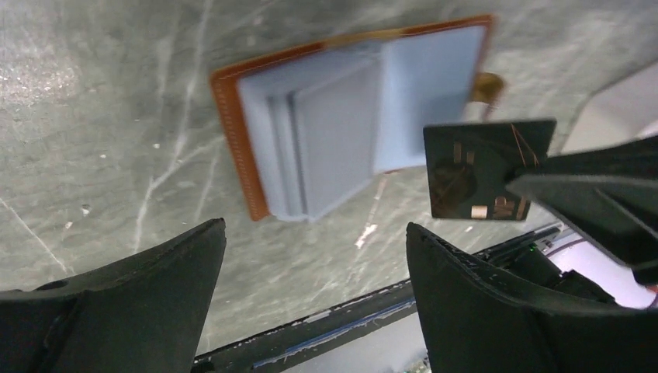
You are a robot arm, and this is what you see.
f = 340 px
Swinging the camera right or left would put the dark card at <476, 153> farther from the centre of view. Which is it?
A: right
B: left
B: left
The dark card at <476, 153> never gets reached by a sideways scan starting at the image centre if the scan goes which way, left or right?
A: right
B: left
B: left
